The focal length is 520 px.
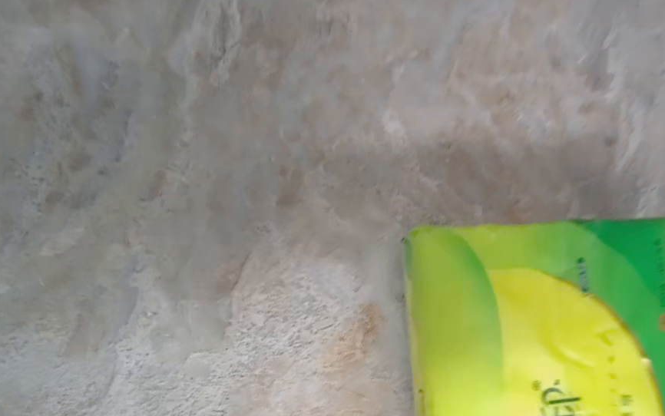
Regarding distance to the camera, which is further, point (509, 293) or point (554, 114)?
point (554, 114)

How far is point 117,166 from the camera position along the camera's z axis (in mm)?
232

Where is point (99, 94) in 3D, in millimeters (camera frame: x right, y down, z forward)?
(-83, -37, 236)

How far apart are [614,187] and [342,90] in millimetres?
124

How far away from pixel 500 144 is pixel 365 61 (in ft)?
0.209

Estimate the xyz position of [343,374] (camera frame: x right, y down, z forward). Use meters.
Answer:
(0.005, 0.065, 0.214)

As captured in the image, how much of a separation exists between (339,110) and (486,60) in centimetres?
6.5

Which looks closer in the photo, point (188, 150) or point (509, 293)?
point (509, 293)

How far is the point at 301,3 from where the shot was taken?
0.233 m

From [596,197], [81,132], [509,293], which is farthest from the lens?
[81,132]

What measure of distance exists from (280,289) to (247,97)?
0.237ft

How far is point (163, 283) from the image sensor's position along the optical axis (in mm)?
225

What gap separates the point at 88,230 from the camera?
0.755 ft

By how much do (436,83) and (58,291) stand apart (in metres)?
0.166

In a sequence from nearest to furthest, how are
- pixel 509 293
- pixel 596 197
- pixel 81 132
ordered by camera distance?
pixel 509 293, pixel 596 197, pixel 81 132

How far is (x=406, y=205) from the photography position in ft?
0.721

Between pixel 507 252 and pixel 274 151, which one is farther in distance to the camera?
pixel 274 151

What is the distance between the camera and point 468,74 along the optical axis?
0.734ft

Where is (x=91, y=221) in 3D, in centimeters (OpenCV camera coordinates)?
(-8.7, 0.8, 23.0)

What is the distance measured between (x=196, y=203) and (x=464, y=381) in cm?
12.8

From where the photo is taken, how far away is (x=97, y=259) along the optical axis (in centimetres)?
22.9

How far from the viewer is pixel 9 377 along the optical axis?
227 mm

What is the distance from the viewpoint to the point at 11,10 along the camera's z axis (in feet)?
0.792
